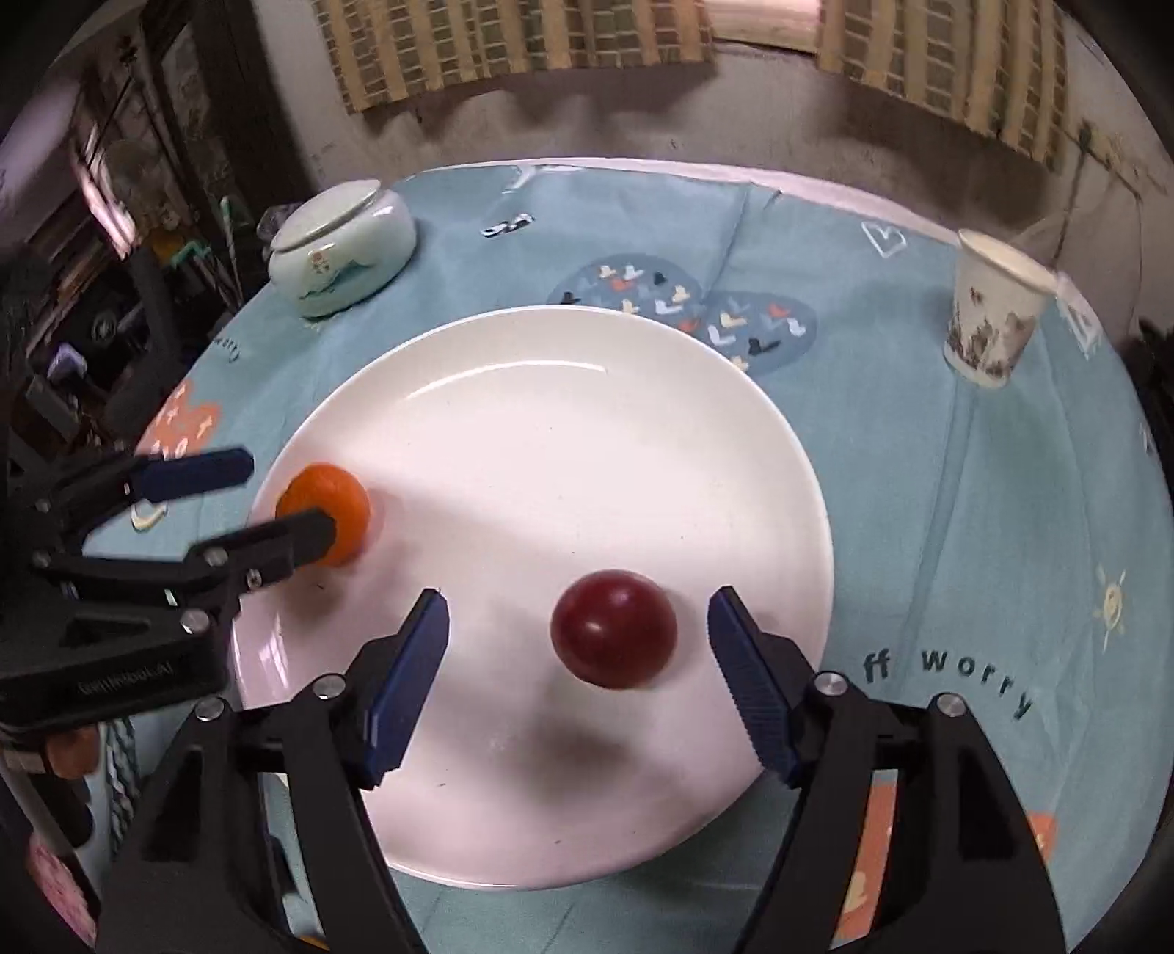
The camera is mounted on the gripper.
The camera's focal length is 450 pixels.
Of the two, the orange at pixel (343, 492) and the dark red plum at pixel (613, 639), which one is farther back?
The orange, by depth.
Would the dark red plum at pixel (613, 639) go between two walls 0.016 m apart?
No
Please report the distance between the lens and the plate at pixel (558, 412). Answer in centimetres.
Looks like 21.5 cm.
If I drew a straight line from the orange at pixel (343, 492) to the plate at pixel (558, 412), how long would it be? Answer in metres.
About 0.106 m.
